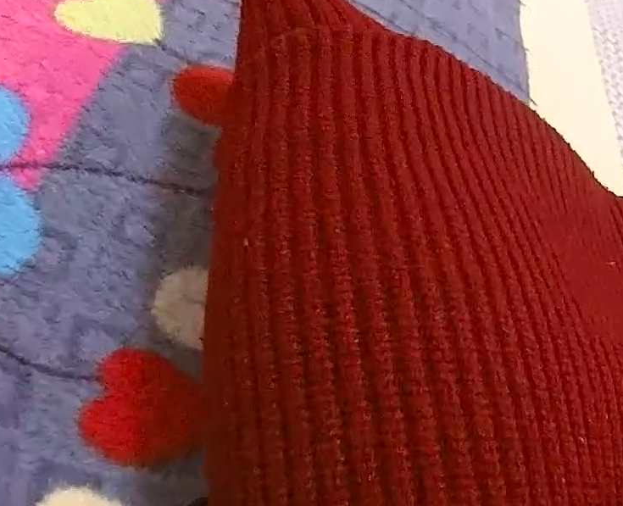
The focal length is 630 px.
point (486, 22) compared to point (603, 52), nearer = Point (486, 22)
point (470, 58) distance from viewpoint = 13.8 inches
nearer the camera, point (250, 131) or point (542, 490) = Point (542, 490)
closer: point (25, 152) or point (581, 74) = Point (25, 152)
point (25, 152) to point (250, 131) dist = 3.2 inches
